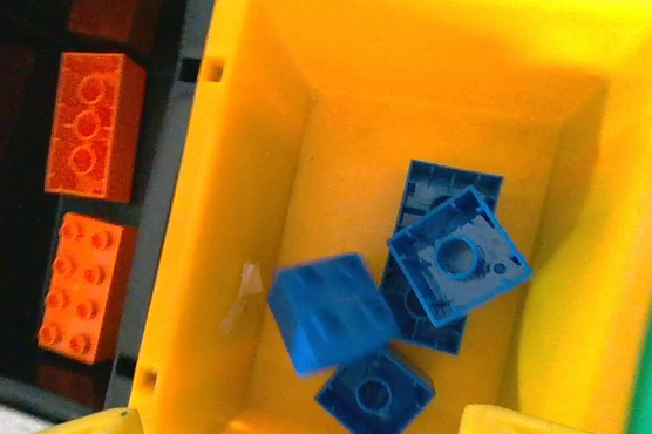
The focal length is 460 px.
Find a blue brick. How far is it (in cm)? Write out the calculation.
Pixel: (457, 258)
Opposite edges: (412, 287), (502, 230)
Apparent size = √((502 - 412)² + (287 - 230)²) = 107 px
Actual size ≈ 3.2 cm
Distance = focal length × actual size / apparent size = 460 × 3.2 / 107 = 13.8 cm
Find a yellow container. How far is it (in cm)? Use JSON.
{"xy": [338, 79], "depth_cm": 17.5}
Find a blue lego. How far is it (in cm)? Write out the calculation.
Pixel: (333, 314)
Opposite edges: (312, 262), (351, 361)
Apparent size = √((351 - 312)² + (361 - 262)²) = 106 px
Actual size ≈ 3.6 cm
Distance = focal length × actual size / apparent size = 460 × 3.6 / 106 = 15.6 cm
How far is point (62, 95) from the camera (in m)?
0.207
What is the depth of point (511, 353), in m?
0.172
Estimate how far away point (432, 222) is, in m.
0.144
